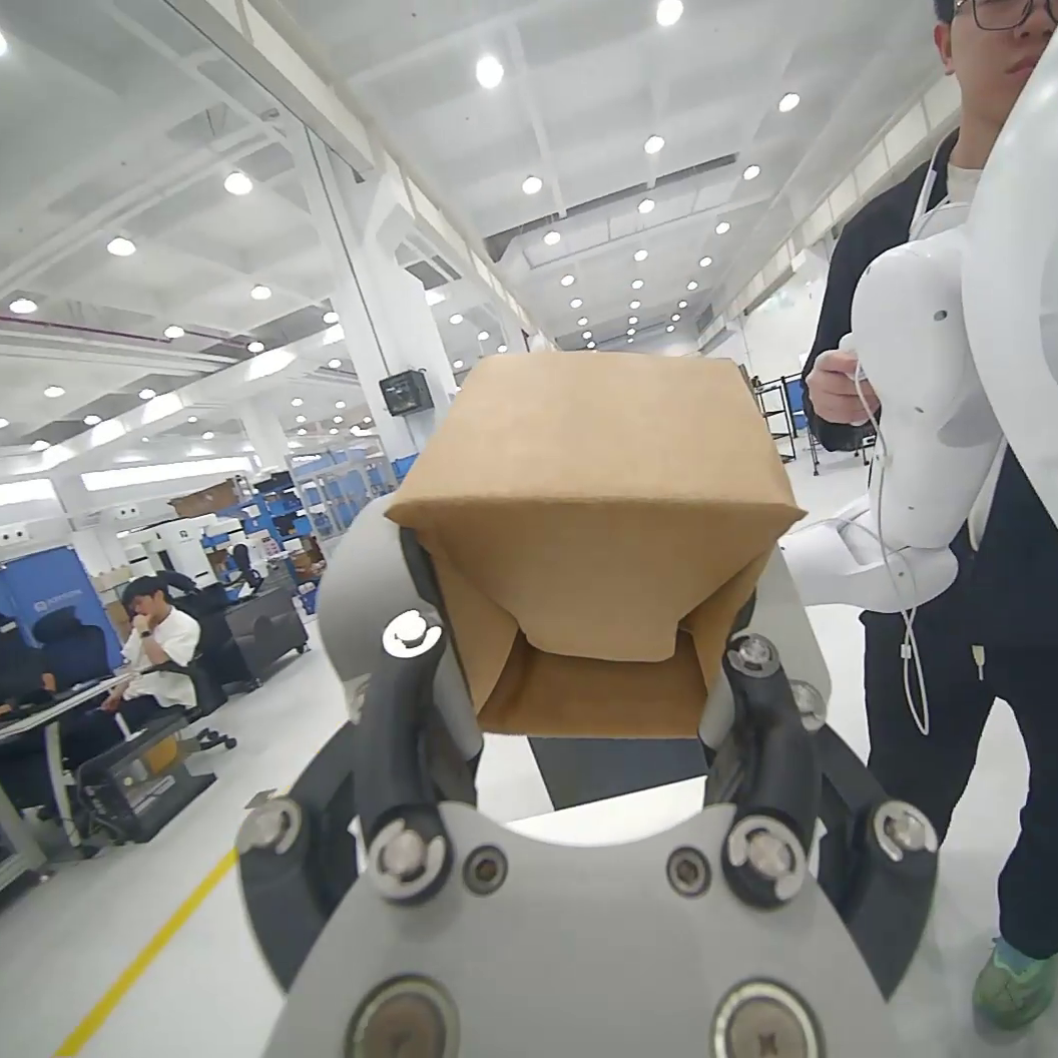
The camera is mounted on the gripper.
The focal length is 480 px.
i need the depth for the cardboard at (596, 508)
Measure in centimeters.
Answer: I'd estimate 9.4 cm.
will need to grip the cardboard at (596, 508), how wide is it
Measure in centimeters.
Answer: About 7.5 cm.
